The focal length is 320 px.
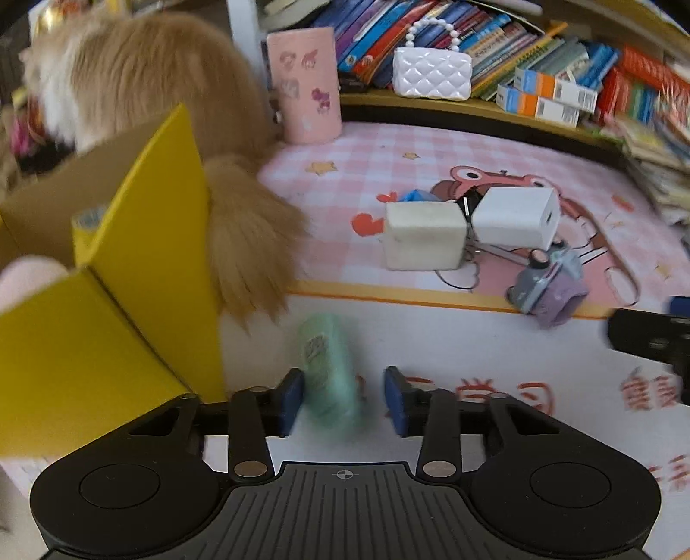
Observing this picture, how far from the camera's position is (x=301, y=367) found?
0.178m

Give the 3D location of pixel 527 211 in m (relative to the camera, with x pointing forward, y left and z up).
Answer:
(0.173, -0.113, 0.053)

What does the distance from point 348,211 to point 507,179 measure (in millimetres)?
201

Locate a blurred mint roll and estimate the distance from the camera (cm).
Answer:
[330, 371], 14.1 cm

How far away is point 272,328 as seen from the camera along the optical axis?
0.197 meters

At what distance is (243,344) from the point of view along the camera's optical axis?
19.0 centimetres

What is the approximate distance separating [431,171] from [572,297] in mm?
224

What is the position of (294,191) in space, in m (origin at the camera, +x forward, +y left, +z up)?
(0.311, 0.052, 0.107)

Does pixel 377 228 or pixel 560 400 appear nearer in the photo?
pixel 560 400

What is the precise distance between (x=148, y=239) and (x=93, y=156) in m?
0.188

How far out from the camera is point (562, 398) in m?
0.152

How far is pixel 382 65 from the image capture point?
437 millimetres

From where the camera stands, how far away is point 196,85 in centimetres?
26.0

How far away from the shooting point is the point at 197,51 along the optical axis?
25.0 cm

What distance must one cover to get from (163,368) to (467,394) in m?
0.147

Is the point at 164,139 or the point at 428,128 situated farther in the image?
the point at 428,128

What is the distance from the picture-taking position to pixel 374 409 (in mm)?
160

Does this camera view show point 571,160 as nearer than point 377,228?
No
